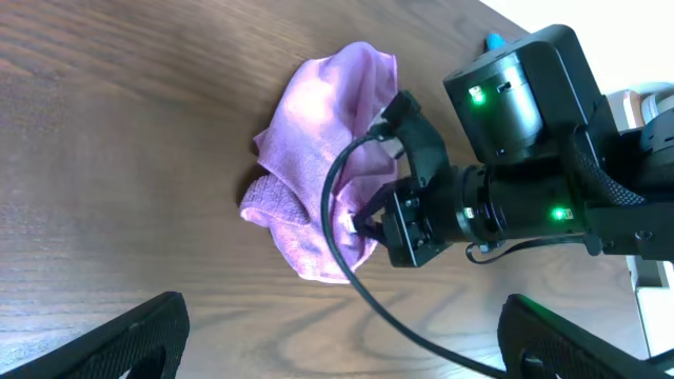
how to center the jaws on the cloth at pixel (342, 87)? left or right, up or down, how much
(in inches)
Right by 0.1 inches, up by 0.3 inches.
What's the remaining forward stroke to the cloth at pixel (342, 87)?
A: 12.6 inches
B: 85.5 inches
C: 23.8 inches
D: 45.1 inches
A
